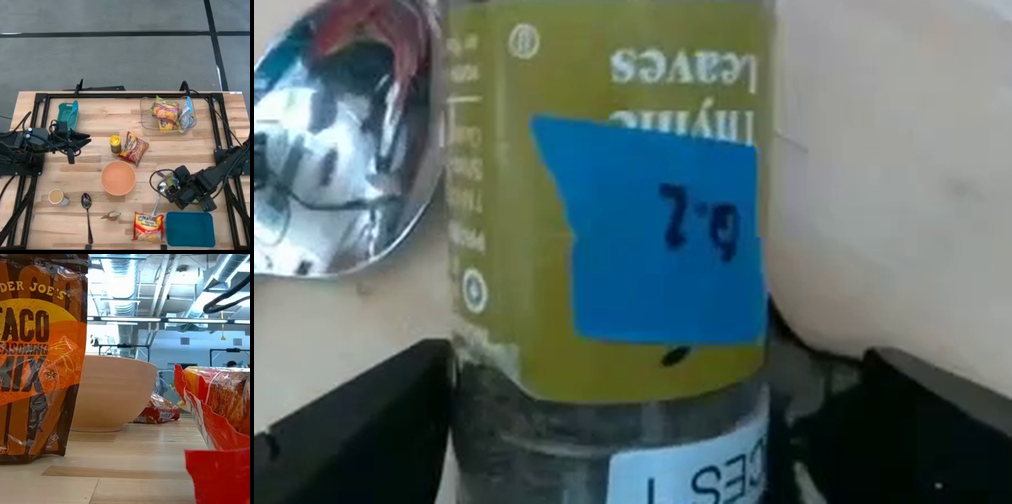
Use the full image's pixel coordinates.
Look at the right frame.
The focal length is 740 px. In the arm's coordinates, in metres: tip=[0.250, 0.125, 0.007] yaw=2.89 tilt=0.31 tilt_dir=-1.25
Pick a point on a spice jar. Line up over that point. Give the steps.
Spice jar: at (608, 199)
Going straight down, the gripper lands at: (661, 374)
Gap right in the image: about -0.004 m
Gap up in the image: about 0.027 m
Image right, in the arm's axes = (cos(yaw), sin(yaw)) = (cos(2.89), sin(2.89)) = (-0.969, 0.249)
Image up, in the arm's axes = (-sin(yaw), cos(yaw)) = (-0.249, -0.969)
Move = gap right * image right + gap up * image up = -0.004 * (-0.969, 0.249) + 0.027 * (-0.249, -0.969) = (-0.003, -0.027) m
New position = tip + move = (0.250, 0.125) + (-0.003, -0.027) = (0.247, 0.098) m
Length of the move = sqrt((-0.003)^2 + (-0.027)^2) = 0.027 m
Lined up before moving (within 0.02 m)? 0.027 >= 0.02, so no
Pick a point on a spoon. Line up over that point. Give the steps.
Spoon: at (329, 134)
Going straight down, the gripper lands at: (661, 374)
Gap right in the image: about -0.051 m
Gap up in the image: about 0.035 m
Image right, in the arm's axes = (cos(yaw), sin(yaw)) = (cos(2.89), sin(2.89)) = (-0.969, 0.249)
Image up, in the arm's axes = (-sin(yaw), cos(yaw)) = (-0.249, -0.969)
Move = gap right * image right + gap up * image up = -0.051 * (-0.969, 0.249) + 0.035 * (-0.249, -0.969) = (0.041, -0.047) m
New position = tip + move = (0.250, 0.125) + (0.041, -0.047) = (0.291, 0.078) m
Length of the move = sqrt(0.041^2 + (-0.047)^2) = 0.062 m
Lined up before moving (within 0.02 m)? 0.062 >= 0.02, so no
